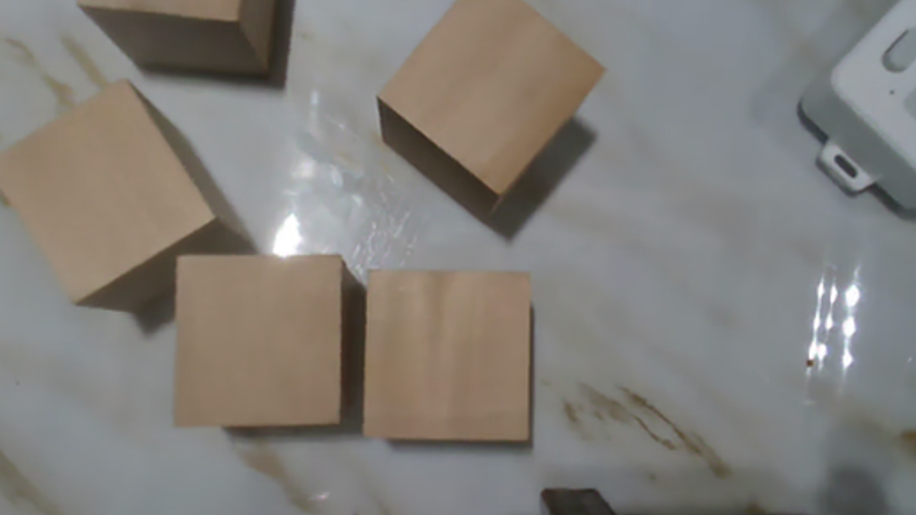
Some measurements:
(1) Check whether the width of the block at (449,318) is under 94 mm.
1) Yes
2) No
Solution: 1) Yes
